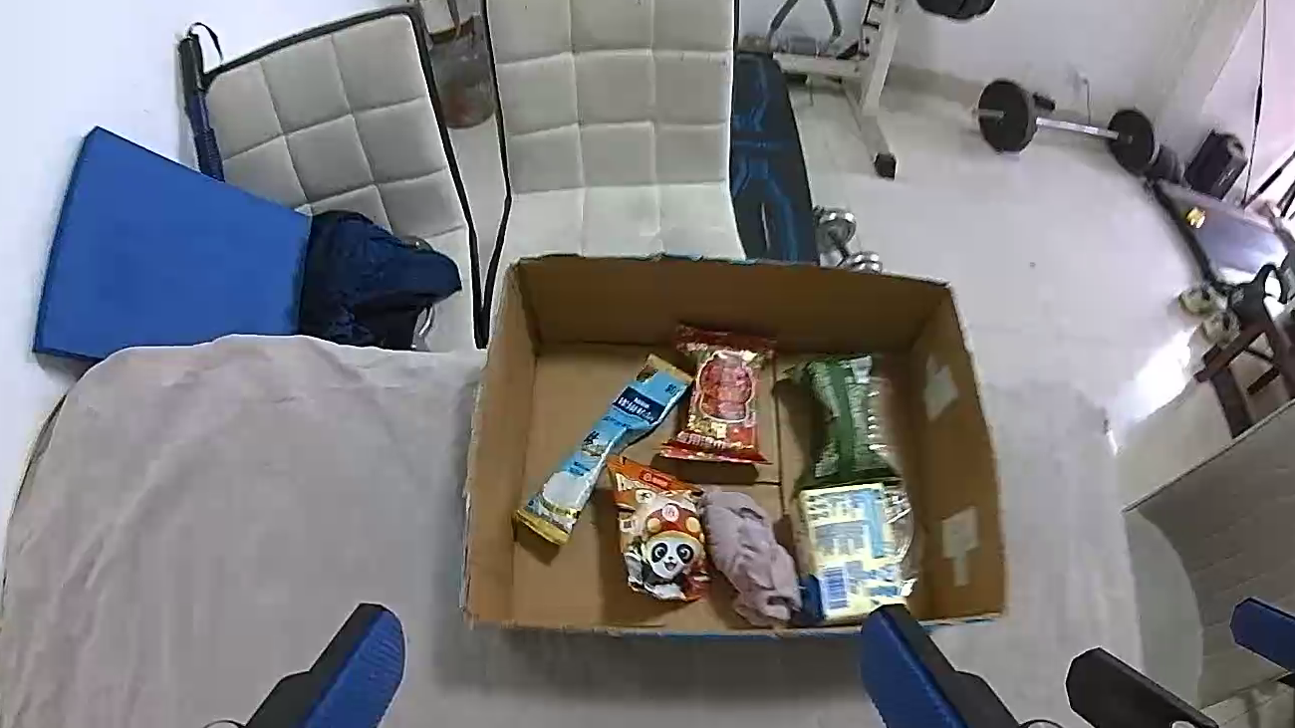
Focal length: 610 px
farthest of the blue mat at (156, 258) and the grey table cloth at (226, 537) - the blue mat
depth to the panda snack bag - 40 centimetres
far object the red snack pack at (724, 407) vs the yellow-blue tissue pack at (854, 547) - the red snack pack
width across the crumpled mauve cloth at (754, 557) - 4 centimetres
